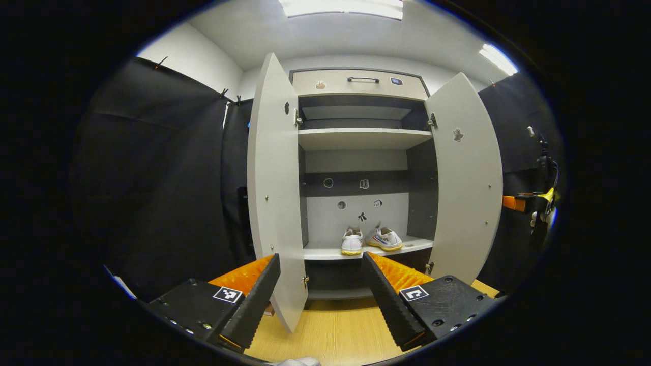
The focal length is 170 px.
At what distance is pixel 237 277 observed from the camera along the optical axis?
0.086 meters

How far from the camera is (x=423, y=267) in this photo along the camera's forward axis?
1.505 ft

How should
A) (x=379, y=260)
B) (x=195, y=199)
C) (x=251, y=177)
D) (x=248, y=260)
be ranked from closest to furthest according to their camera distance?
(x=379, y=260) → (x=251, y=177) → (x=195, y=199) → (x=248, y=260)

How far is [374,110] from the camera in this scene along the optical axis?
0.559m

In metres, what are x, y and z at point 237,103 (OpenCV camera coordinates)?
(-0.604, -0.638, 0.872)

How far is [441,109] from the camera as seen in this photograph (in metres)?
0.342

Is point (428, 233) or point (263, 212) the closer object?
point (263, 212)

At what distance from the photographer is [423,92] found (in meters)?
0.408

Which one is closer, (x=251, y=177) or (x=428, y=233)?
(x=251, y=177)

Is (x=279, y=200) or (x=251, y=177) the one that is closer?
(x=251, y=177)

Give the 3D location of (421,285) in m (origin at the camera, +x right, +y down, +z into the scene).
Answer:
(0.055, 0.065, 0.063)

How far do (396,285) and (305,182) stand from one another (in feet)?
2.135

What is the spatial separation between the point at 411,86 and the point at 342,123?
36.3 cm

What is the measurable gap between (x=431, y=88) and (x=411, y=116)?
54.88 inches

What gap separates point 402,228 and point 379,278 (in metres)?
0.727

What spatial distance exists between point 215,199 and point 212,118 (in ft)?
1.808

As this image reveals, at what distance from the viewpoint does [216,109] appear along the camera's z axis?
735 mm

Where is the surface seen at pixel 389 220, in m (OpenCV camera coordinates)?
(0.309, 0.192, 0.715)

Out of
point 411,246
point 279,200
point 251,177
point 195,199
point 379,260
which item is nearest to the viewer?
point 379,260

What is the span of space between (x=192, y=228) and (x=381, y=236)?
0.875m

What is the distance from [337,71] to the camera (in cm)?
42.8

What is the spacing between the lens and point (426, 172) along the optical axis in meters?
0.517

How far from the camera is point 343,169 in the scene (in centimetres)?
72.0
